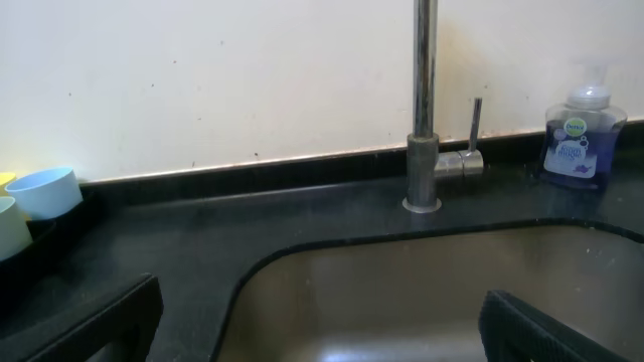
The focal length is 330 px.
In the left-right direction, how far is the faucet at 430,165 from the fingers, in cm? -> It comes to 11.9 cm right.
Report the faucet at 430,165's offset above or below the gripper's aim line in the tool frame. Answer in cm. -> The gripper should go 8.2 cm down.
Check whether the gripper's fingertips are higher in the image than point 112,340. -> Yes.
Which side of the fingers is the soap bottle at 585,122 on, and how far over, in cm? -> Best guess: 30.5 cm right.
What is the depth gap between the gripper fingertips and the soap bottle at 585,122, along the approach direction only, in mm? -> I'd say 310 mm.
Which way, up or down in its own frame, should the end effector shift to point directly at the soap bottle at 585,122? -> Move down.
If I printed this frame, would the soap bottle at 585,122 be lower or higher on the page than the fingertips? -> In the frame, the soap bottle at 585,122 appears higher than the fingertips.
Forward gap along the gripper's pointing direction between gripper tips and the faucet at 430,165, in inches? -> 10.7 in along the approach axis.
